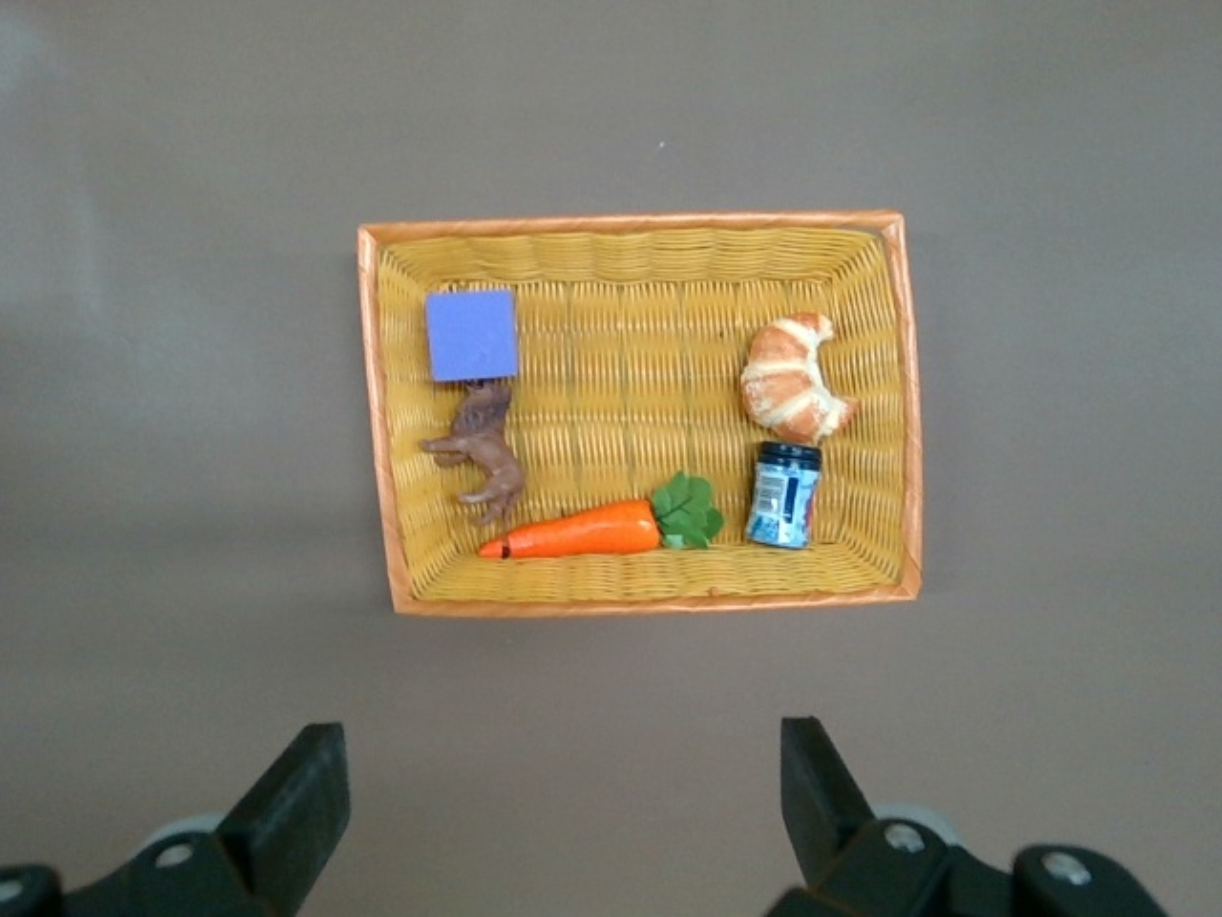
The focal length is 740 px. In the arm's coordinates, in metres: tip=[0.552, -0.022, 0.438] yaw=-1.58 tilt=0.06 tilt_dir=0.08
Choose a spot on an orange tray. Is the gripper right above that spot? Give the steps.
Orange tray: at (631, 226)
Where the gripper would land: (600, 506)
Error right in the image ≈ 0.026 m
Error up in the image ≈ 0.202 m
Image right, in the arm's axes = (cos(yaw), sin(yaw)) = (cos(-1.58), sin(-1.58)) = (-0.009, -1.000)
Image up, in the arm's axes = (-sin(yaw), cos(yaw)) = (1.000, -0.009)
Move = error right × image right + error up × image up = 0.026 × (-0.009, -1.000) + 0.202 × (1.000, -0.009) = (0.202, -0.028) m
Target = tip + move = (0.552, -0.022) + (0.202, -0.028) = (0.754, -0.050) m
Distance to move = √(0.202² + (-0.028)²) = 0.204 m
Lined up (within 0.02 m)? 0.204 ≥ 0.02, so no
